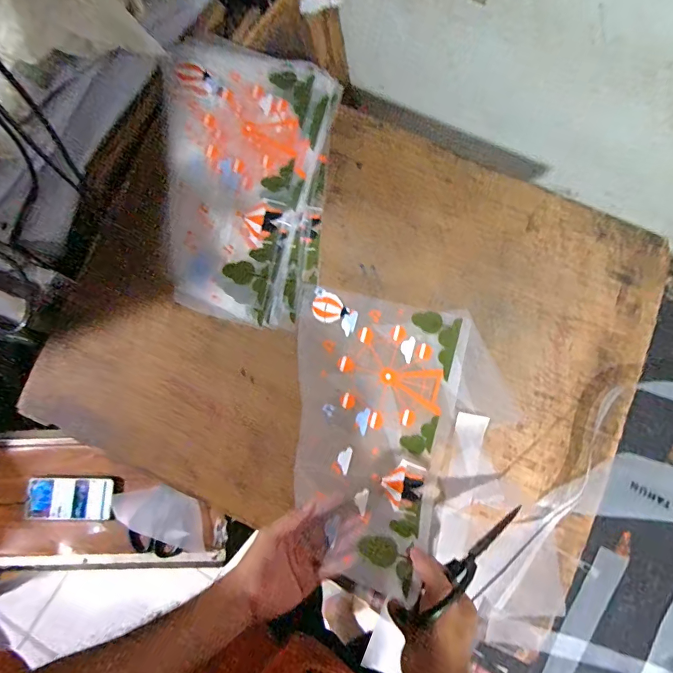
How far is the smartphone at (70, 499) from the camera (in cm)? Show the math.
Edge pixels: (25, 500), (112, 500)
Physical span across the line of sight ≈ 15.6 cm
Span in the image = 112 - 25 = 87 px
Focal length ≈ 410 px
Distance = focal length · physical span / span in the image = 410 · 15.6 / 87 = 73.5 cm
